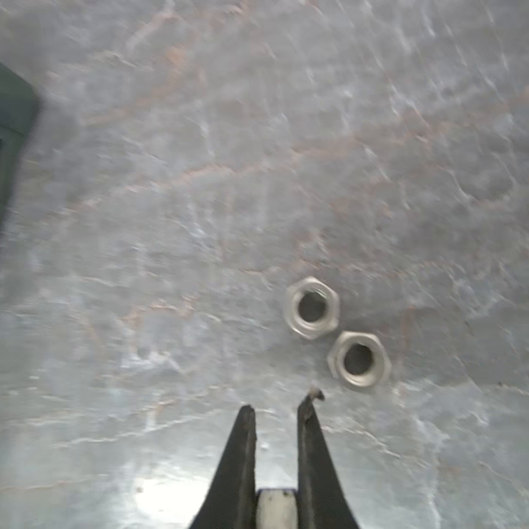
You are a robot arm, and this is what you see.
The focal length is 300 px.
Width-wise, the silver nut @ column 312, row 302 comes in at 28 mm.
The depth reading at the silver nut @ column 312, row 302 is 149 mm.
